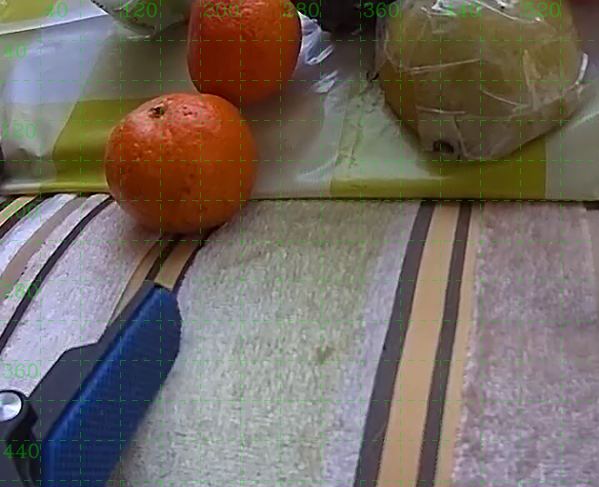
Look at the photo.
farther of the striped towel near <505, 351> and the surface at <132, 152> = The surface at <132, 152>
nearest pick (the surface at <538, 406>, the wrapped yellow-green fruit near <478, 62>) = The surface at <538, 406>
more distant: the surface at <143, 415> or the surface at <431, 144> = The surface at <431, 144>
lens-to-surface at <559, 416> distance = 8.7 centimetres
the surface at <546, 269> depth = 11.2 centimetres
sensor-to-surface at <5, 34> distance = 24.9 centimetres
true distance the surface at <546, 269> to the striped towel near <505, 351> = 2.4 centimetres
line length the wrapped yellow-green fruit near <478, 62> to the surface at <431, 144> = 2.5 centimetres
